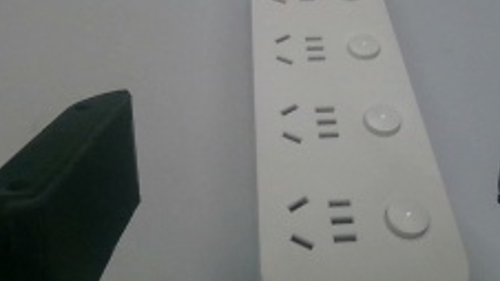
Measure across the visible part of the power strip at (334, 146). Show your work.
Actual span ≈ 6.6 cm
Opposite edges: (257, 149), (430, 144)
Span in pixels = √((430 − 257)² + (149 − 144)²) = 173 px
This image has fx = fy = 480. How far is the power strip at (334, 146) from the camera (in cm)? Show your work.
Depth = focal length × actual span ÷ span in pixels = 480 × 6.6 ÷ 173 = 18.3 cm
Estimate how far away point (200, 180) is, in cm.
20.6
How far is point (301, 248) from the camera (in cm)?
15.6
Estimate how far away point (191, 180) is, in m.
0.21
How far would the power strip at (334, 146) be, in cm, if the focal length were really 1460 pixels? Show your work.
Depth = focal length × actual span ÷ span in pixels = 1460 × 6.6 ÷ 173 = 55.7 cm
